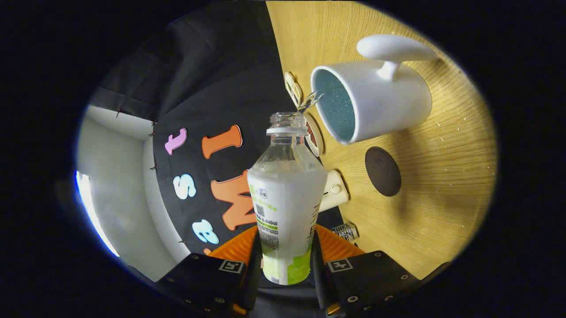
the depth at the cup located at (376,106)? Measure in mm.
73mm

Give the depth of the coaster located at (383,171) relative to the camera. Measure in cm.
20.4cm

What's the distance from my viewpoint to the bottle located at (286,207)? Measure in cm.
8.5cm

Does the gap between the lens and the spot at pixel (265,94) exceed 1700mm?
no

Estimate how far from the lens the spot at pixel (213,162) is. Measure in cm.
77.9cm

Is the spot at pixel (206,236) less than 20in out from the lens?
no

